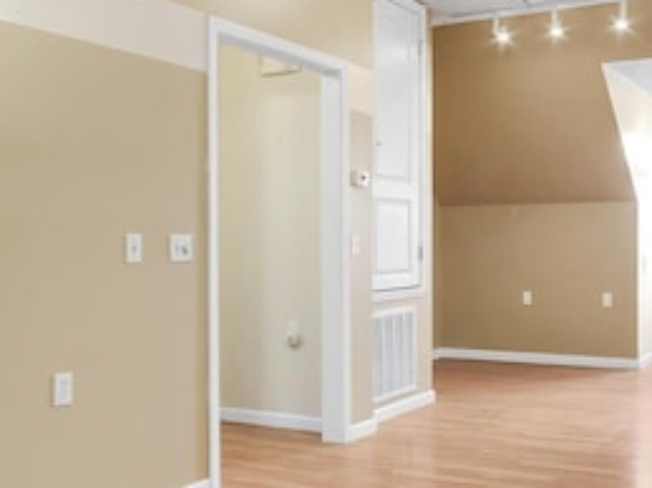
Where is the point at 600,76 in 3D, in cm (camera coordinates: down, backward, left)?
(-134, -610, -220)

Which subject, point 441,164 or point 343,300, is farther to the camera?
point 441,164

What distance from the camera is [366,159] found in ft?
15.8

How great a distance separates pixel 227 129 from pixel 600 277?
3793 millimetres

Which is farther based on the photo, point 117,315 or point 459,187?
point 459,187

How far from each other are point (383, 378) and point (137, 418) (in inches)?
85.0

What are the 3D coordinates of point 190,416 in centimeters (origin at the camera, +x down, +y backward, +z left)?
(76, -369, 57)

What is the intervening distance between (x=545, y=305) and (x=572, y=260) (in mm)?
521

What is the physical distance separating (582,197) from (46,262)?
5326mm

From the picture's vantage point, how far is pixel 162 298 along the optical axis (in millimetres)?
3538

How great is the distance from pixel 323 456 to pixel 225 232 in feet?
5.41

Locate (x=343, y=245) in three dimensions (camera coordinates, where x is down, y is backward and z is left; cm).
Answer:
(1, -462, -12)

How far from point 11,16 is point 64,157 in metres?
0.51

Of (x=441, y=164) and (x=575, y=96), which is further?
(x=441, y=164)

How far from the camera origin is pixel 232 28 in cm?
381

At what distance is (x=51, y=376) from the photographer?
10.3ft

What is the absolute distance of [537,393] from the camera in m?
5.99

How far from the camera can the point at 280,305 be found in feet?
16.6

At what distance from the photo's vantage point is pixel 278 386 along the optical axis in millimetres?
5126

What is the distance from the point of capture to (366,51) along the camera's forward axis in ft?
15.8

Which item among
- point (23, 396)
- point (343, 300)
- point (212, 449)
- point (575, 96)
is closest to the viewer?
point (23, 396)

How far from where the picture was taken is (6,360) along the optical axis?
299 cm

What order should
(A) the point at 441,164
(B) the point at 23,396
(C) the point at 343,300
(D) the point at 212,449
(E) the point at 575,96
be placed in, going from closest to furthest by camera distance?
1. (B) the point at 23,396
2. (D) the point at 212,449
3. (C) the point at 343,300
4. (E) the point at 575,96
5. (A) the point at 441,164
